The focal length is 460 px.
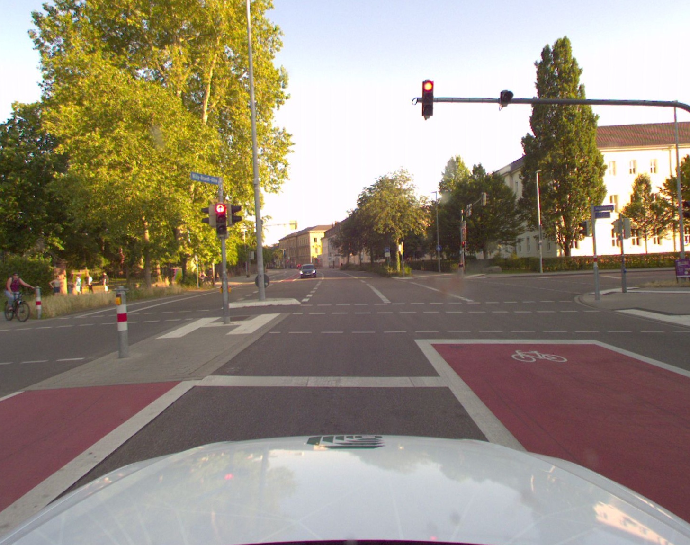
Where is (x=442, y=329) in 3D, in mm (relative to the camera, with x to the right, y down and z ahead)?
(2154, 1247, 10309)

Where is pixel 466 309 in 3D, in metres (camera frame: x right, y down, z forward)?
(3.81, 1.16, 14.60)

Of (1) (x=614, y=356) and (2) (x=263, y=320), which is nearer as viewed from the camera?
(1) (x=614, y=356)

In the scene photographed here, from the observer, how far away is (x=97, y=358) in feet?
27.3

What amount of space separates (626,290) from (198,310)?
17.8 meters

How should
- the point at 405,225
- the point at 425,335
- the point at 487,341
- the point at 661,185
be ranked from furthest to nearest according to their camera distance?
1. the point at 661,185
2. the point at 405,225
3. the point at 425,335
4. the point at 487,341

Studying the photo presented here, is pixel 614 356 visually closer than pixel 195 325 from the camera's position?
Yes

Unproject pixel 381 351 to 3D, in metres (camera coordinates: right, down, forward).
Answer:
(0.63, 1.32, 7.94)

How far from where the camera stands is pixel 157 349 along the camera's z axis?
8.80 m

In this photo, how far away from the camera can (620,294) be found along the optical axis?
18955 millimetres

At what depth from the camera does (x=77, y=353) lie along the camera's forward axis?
8.95 metres

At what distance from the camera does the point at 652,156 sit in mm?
53585

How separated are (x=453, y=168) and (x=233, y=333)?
5080cm

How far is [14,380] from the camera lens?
6868 millimetres

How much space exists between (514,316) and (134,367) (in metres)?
9.90

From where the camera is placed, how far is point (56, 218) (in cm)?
4487

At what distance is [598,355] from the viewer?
24.3ft

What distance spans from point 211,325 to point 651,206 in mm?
44808

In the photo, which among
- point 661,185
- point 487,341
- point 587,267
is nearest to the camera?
point 487,341

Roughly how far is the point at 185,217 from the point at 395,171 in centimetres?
2326

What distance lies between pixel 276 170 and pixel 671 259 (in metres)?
34.8

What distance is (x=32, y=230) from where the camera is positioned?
142 feet
